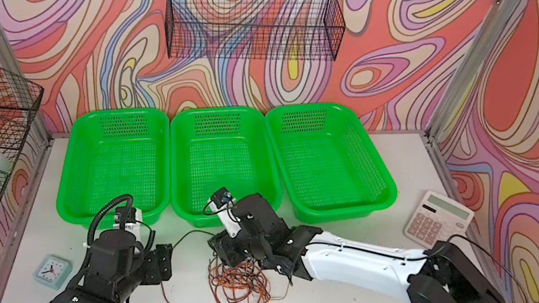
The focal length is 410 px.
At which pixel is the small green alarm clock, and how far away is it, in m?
(51, 271), 0.919 m
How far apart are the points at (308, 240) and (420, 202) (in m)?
0.56
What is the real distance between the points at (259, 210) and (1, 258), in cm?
71.6
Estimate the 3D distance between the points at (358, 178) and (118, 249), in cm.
73.7
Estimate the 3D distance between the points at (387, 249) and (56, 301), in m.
0.47
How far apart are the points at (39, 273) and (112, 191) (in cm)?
27.4
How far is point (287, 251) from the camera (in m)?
0.65
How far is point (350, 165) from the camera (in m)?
1.16
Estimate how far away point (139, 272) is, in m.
0.71
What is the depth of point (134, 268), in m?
0.70
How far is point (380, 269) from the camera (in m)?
0.53
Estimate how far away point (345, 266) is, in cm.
58.3
